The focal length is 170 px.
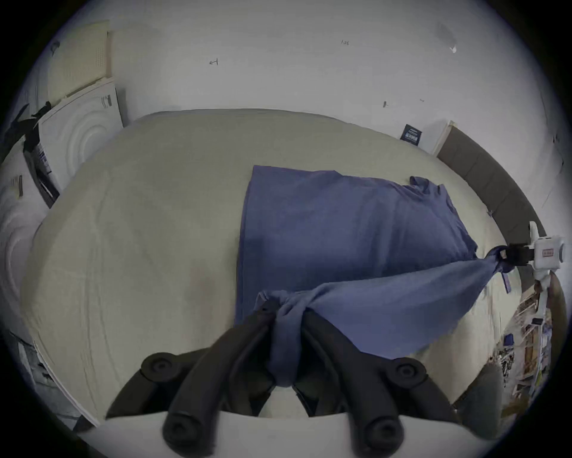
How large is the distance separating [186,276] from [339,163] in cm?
40.9

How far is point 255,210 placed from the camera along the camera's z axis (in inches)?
10.02

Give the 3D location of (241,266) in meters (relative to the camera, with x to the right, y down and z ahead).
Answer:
(-0.055, 0.045, 0.199)

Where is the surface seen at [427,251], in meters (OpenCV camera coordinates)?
(0.276, 0.043, 0.255)

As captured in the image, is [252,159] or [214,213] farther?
[252,159]

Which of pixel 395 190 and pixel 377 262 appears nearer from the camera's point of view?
pixel 377 262

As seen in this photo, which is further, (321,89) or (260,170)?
(321,89)

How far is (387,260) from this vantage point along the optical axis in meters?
0.234

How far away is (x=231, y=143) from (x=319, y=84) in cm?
68.2

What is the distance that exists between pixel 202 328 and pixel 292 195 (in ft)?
0.780

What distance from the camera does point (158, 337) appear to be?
0.425ft

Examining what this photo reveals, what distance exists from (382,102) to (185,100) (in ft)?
3.730

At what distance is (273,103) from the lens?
0.739 meters

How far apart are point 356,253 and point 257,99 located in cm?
90.7

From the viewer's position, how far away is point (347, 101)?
0.729 m

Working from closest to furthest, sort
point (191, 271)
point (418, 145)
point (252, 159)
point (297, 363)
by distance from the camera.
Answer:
1. point (297, 363)
2. point (191, 271)
3. point (252, 159)
4. point (418, 145)

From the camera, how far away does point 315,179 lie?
0.320 m

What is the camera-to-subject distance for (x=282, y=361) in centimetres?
7.5

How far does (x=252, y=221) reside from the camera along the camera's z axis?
242mm

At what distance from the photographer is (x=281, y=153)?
385mm

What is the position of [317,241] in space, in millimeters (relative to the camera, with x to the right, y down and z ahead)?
(44, 17, 237)

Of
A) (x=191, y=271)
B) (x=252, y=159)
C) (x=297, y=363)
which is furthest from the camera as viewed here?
(x=252, y=159)

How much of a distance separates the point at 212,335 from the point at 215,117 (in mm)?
731
